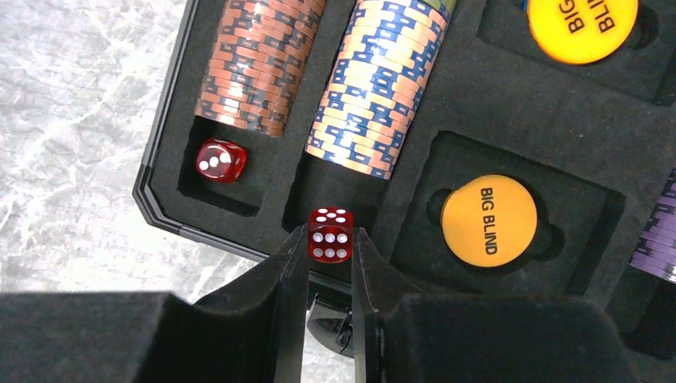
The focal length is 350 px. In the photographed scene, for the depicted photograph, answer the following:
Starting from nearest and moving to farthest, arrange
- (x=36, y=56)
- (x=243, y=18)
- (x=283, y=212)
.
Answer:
1. (x=243, y=18)
2. (x=283, y=212)
3. (x=36, y=56)

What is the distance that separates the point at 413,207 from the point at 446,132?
38 mm

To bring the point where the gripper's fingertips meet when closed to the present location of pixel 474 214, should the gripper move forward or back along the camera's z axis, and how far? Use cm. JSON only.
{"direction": "forward", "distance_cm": 2.4}

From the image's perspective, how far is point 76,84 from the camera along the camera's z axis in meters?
0.203

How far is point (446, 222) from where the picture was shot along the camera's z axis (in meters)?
0.173

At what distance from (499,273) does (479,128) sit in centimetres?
7.5

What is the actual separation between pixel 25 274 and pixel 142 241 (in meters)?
0.081

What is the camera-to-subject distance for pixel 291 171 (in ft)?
0.506

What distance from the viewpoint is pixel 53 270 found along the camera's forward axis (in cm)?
21.8

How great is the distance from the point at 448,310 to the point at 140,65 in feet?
0.749

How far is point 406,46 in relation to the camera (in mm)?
130

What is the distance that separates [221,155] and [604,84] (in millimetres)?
181

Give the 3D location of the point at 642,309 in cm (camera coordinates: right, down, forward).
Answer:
(15.8, 6.3, 18.0)

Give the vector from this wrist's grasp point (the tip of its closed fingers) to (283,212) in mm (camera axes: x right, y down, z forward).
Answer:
(-22, -8, 8)

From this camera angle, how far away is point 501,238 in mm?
174

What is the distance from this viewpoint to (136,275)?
0.714ft

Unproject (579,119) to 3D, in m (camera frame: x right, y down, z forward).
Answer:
(0.102, -0.031, 0.149)

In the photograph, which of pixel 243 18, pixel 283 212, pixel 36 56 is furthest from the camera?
pixel 36 56

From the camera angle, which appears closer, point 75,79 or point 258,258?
point 258,258

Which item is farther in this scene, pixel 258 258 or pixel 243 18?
pixel 258 258

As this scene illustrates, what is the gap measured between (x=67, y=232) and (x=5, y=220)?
0.039 meters

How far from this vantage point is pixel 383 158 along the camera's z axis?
14.0cm

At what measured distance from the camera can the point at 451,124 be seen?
0.150m

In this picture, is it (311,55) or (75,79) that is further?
(75,79)

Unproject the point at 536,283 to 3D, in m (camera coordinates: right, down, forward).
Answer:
(0.096, 0.047, 0.172)

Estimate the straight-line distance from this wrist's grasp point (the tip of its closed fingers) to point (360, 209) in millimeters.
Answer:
29

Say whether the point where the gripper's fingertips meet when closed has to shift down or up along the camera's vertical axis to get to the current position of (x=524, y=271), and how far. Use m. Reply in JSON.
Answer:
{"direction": "down", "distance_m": 0.022}
